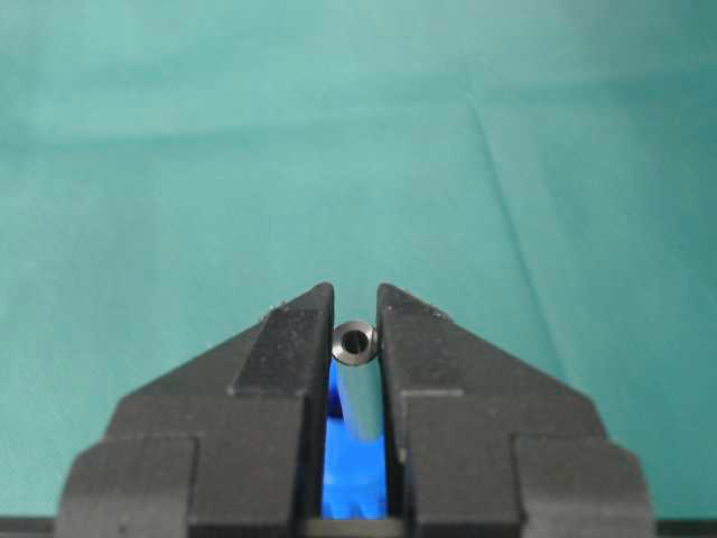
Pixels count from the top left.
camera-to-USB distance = Can't see any USB
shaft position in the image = column 359, row 380
